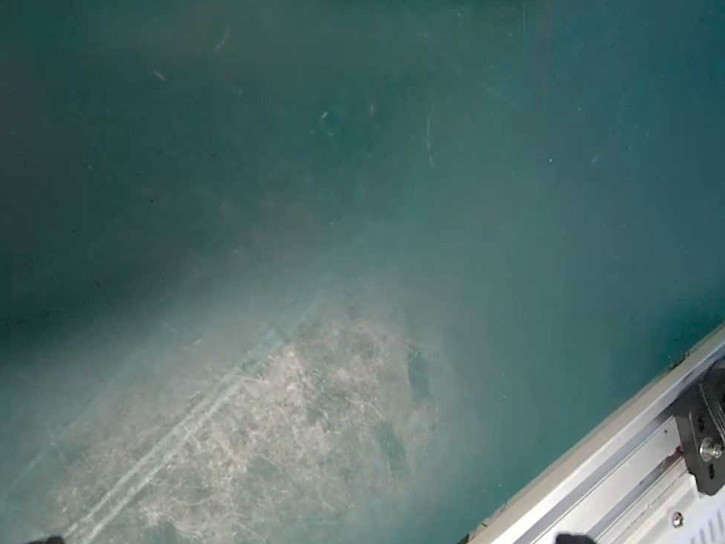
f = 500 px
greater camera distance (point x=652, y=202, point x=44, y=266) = point x=652, y=202
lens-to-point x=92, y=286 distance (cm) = 17.7
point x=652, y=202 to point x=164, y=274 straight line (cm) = 30.4
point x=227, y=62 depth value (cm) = 20.0
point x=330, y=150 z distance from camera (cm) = 22.4
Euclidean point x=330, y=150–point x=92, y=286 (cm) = 11.2
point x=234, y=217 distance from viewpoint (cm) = 20.3
